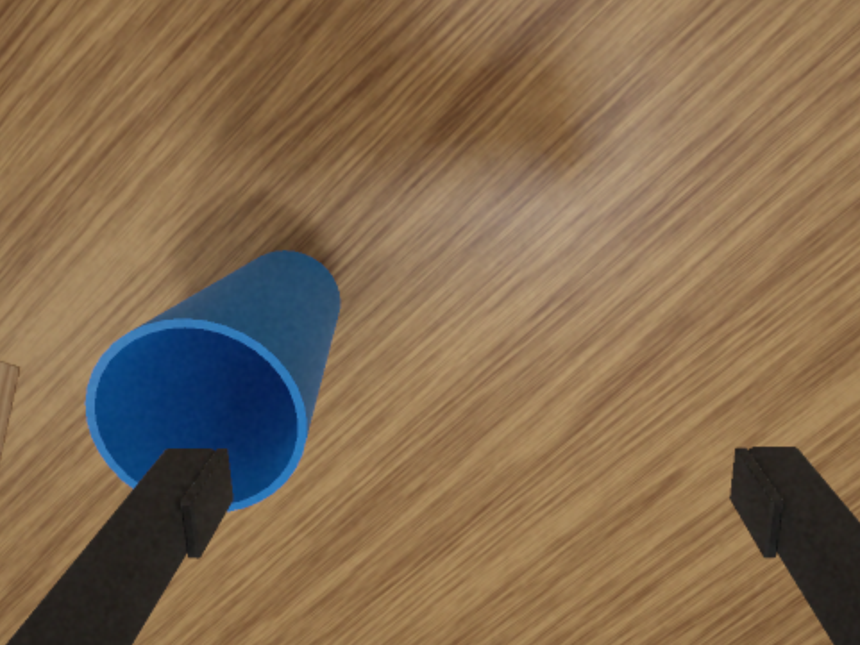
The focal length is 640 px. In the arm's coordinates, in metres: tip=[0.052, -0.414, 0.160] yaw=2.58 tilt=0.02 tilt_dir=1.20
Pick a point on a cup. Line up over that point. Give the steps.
Cup: at (222, 376)
Going straight down, the gripper lands at: (478, 231)
Gap right in the image ≈ -0.112 m
Gap up in the image ≈ -0.053 m
Image right, in the arm's axes = (cos(yaw), sin(yaw)) = (cos(2.58), sin(2.58)) = (-0.846, 0.533)
Image up, in the arm's axes = (-sin(yaw), cos(yaw)) = (-0.533, -0.846)
Move = gap right * image right + gap up * image up = -0.112 * (-0.846, 0.533) + (-0.053) * (-0.533, -0.846) = (0.123, -0.015) m
Target = tip + move = (0.052, -0.414) + (0.123, -0.015) = (0.175, -0.429) m
Length of the move = sqrt(0.123^2 + (-0.015)^2) = 0.124 m
Already lined up (within 0.02 m)? 0.124 >= 0.02, so no
